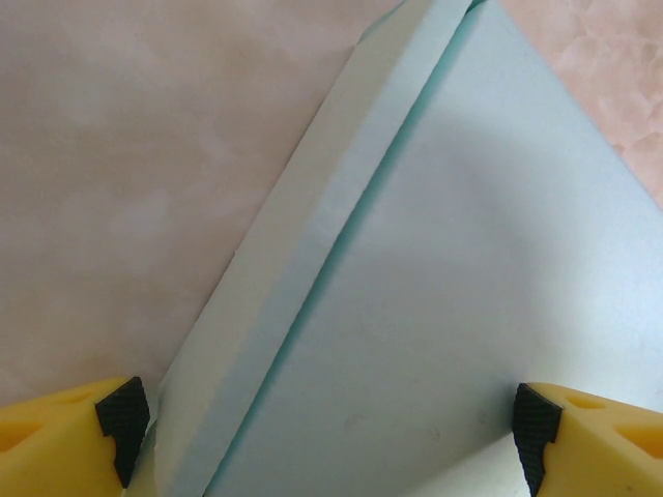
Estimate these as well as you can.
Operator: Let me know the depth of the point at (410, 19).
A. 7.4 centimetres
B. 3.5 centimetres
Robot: A
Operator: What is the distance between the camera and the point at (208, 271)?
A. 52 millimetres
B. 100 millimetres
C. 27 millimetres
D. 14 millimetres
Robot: B
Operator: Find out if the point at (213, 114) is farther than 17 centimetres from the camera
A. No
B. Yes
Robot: A
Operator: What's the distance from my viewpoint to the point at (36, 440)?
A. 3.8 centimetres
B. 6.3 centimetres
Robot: B
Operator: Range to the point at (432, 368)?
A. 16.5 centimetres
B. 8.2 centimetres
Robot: B
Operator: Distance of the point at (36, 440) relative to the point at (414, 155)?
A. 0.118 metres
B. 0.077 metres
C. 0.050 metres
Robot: B
